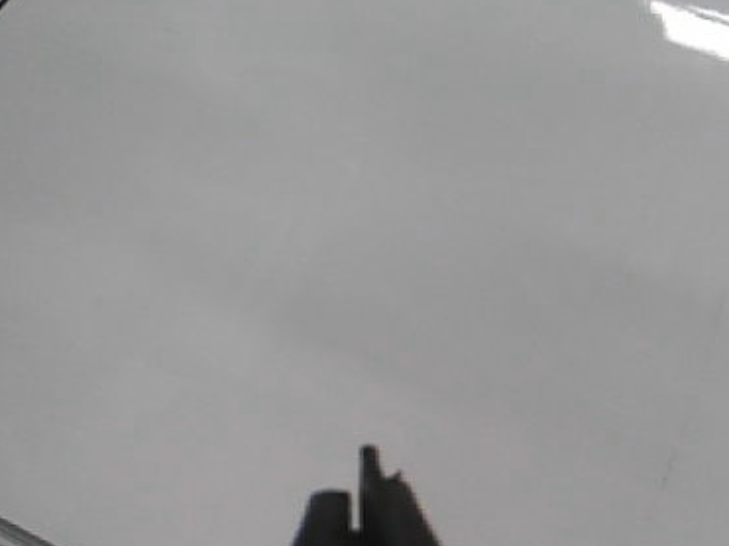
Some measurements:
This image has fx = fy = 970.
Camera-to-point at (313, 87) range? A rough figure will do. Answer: ~35cm
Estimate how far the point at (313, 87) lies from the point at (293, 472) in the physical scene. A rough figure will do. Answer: ~15cm
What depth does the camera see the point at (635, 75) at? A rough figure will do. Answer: ~32cm
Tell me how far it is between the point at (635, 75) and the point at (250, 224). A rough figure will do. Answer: ~15cm
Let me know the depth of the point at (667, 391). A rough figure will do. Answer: ~33cm
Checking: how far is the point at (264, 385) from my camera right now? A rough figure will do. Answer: ~38cm
